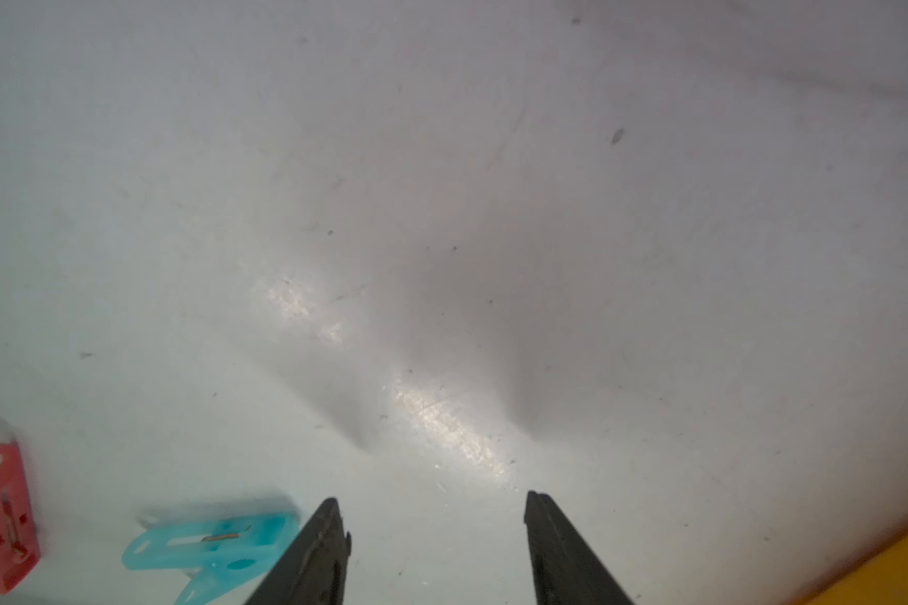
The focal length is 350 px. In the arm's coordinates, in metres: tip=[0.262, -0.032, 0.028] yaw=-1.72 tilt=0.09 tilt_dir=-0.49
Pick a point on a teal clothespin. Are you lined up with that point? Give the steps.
Teal clothespin: pixel (235, 547)
Where the gripper would land: (420, 459)
Error right in the image ≈ -0.061 m
Error up in the image ≈ -0.026 m
Image right, in the arm's axes = (cos(yaw), sin(yaw)) = (cos(-1.72), sin(-1.72)) = (-0.149, -0.989)
Image up, in the arm's axes = (-sin(yaw), cos(yaw)) = (0.989, -0.149)
Move = error right × image right + error up × image up = -0.061 × (-0.149, -0.989) + (-0.026) × (0.989, -0.149) = (-0.017, 0.064) m
Target = tip + move = (0.262, -0.032) + (-0.017, 0.064) = (0.245, 0.032) m
Length of the move = √((-0.017)² + 0.064²) = 0.066 m
Lined up (within 0.02 m)? 0.066 ≥ 0.02, so no
